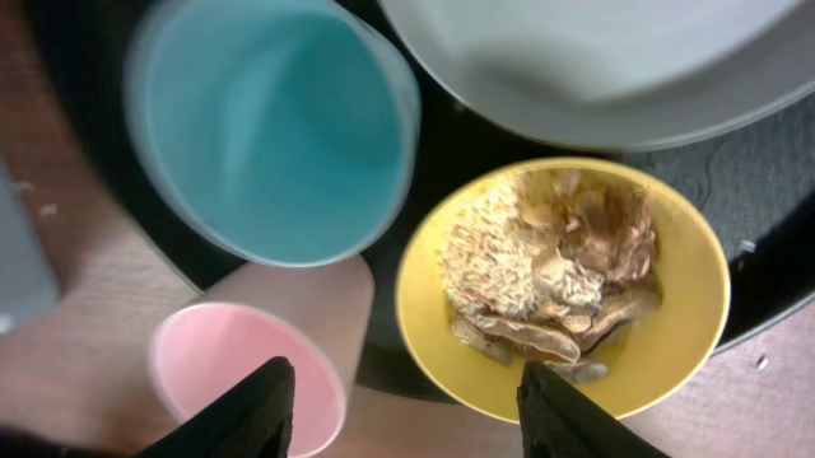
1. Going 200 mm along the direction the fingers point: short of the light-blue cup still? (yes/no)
No
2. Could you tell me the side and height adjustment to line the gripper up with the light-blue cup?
Left by 52 mm; up by 52 mm
